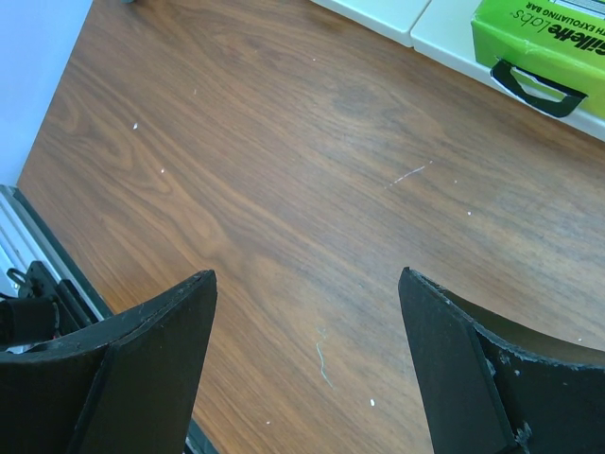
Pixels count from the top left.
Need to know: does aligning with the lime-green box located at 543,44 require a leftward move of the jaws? no
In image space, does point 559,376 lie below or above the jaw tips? below
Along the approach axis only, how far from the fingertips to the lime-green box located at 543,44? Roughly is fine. 13 cm
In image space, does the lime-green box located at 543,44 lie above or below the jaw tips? above
